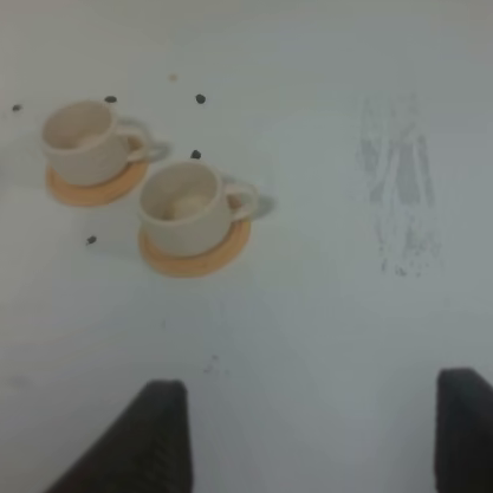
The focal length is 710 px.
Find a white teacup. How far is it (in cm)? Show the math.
Location: (182, 219)
Edge pixels: (150, 241), (221, 177)
Span in pixels = √((221 - 150)² + (241 - 177)²) = 96 px
True span ≈ 5.9 cm
Depth = focal length × true span / span in pixels = 710 × 5.9 / 96 = 43.6 cm
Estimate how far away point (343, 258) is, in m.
0.440
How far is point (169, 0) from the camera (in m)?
0.657
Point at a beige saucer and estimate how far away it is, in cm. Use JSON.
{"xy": [96, 195], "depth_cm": 49.7}
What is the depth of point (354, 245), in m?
0.446
